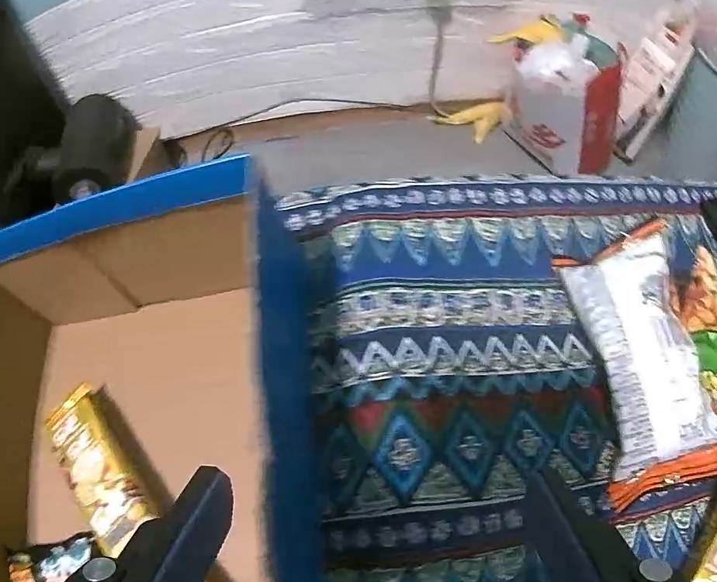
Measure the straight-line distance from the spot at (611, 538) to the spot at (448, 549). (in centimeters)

15.8

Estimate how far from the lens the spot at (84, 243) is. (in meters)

0.251

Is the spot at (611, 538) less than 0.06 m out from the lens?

no

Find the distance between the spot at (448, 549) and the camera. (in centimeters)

20.9

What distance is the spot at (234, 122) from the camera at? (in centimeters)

91.5

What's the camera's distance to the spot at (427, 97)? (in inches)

35.0

